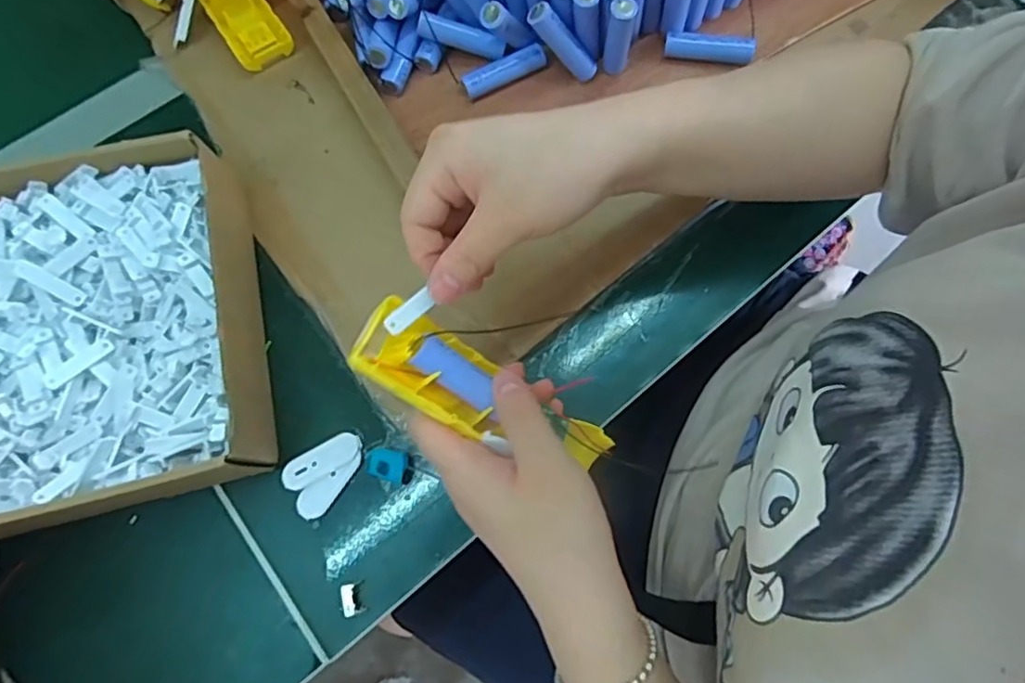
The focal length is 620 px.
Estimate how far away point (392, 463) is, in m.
0.372
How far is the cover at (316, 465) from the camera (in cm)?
38.4
